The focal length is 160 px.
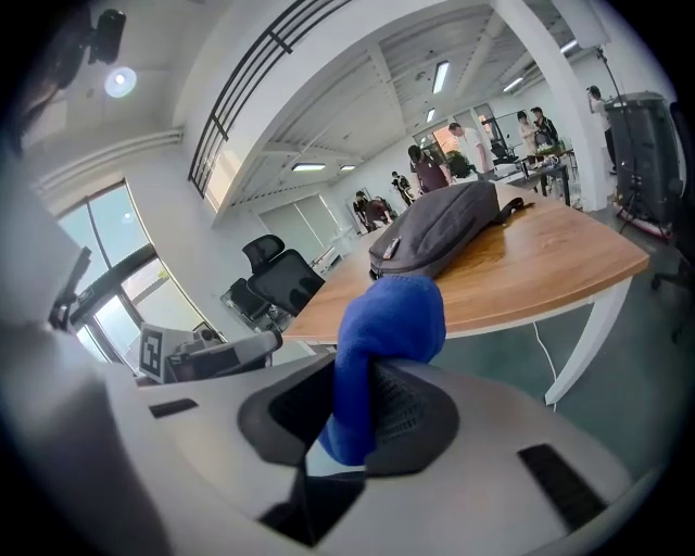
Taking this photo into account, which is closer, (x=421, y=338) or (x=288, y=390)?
(x=288, y=390)

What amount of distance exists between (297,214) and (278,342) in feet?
17.570

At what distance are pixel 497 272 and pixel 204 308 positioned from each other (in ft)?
12.384

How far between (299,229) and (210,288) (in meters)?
3.012

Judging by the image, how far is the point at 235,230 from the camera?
3235mm

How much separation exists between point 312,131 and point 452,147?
367.4cm

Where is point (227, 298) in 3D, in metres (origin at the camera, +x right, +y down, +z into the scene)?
(-2.325, 0.485, 2.694)

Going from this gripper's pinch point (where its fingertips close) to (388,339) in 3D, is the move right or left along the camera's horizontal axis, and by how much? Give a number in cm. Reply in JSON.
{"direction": "right", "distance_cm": 3.1}

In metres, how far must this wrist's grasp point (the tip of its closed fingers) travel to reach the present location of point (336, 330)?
0.345

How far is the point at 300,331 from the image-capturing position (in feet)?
1.782

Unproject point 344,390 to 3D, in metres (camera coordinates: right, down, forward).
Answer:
(-0.003, 0.073, 0.088)

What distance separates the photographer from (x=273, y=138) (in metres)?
2.003

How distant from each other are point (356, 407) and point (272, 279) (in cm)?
106.4

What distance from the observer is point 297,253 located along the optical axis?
129.9cm

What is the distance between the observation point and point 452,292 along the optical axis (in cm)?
30.9

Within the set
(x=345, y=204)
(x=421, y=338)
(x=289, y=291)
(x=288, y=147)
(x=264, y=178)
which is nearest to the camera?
(x=421, y=338)

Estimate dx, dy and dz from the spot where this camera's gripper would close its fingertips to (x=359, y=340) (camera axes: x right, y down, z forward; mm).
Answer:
(13, -12, -12)

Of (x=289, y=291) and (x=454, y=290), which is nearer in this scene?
(x=454, y=290)

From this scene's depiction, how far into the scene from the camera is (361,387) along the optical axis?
0.089 meters

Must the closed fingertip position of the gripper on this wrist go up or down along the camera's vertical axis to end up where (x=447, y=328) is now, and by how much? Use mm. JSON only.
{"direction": "down", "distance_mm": 47}

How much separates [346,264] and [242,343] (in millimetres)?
792

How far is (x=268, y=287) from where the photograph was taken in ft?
3.190

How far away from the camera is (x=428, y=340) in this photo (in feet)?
0.333

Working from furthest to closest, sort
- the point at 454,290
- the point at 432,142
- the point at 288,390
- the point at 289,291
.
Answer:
1. the point at 432,142
2. the point at 289,291
3. the point at 454,290
4. the point at 288,390

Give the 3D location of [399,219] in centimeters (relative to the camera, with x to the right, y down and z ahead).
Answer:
(16.5, -17.5, 51.4)

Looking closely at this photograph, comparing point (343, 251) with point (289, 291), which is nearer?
point (289, 291)

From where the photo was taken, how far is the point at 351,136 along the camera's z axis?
10.679ft
